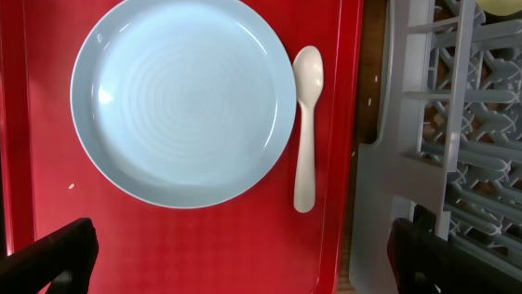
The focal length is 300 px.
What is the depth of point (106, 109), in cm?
25.7
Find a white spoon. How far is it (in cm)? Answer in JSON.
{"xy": [307, 65], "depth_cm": 27.7}
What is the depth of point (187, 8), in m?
0.26
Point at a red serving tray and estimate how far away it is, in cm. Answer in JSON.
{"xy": [237, 247], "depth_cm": 29.7}
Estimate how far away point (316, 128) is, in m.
0.30
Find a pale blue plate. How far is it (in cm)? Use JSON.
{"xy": [183, 92], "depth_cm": 26.7}
